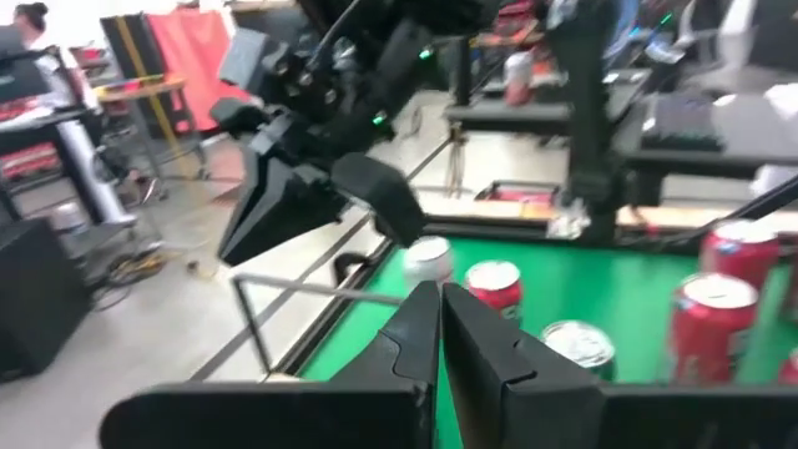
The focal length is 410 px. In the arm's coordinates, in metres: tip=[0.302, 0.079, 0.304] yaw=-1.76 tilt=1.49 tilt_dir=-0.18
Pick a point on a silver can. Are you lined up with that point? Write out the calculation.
Silver can: at (575, 338)
Where the gripper would land if it went straight down: below the image
Offset right in the image ~ 0.114 m
Offset up in the image ~ 0.178 m
Image right, in the arm's axes = (cos(yaw), sin(yaw)) = (cos(-1.76), sin(-1.76)) = (-0.188, -0.982)
Image up, in the arm's axes = (-sin(yaw), cos(yaw)) = (0.982, -0.188)
Move = offset right * image right + offset up * image up = 0.114 * (-0.188, -0.982) + 0.178 * (0.982, -0.188) = (0.153, -0.145) m
New position = tip + move = (0.302, 0.079) + (0.153, -0.145) = (0.455, -0.066) m
Length of the move = sqrt(0.153**2 + (-0.145)**2) = 0.211 m
Lined up (within 0.02 m)? 0.211 >= 0.02, so no
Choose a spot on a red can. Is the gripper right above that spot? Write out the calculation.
Red can: at (713, 318)
Where the gripper would land if it went straight down: below the image
Offset right in the image ~ 0.248 m
Offset up in the image ~ 0.202 m
Image right, in the arm's axes = (cos(yaw), sin(yaw)) = (cos(-1.76), sin(-1.76)) = (-0.188, -0.982)
Image up, in the arm's axes = (-sin(yaw), cos(yaw)) = (0.982, -0.188)
Move = offset right * image right + offset up * image up = 0.248 * (-0.188, -0.982) + 0.202 * (0.982, -0.188) = (0.152, -0.282) m
New position = tip + move = (0.302, 0.079) + (0.152, -0.282) = (0.454, -0.203) m
Length of the move = sqrt(0.152**2 + (-0.282)**2) = 0.320 m
Lined up (within 0.02 m)? 0.320 >= 0.02, so no
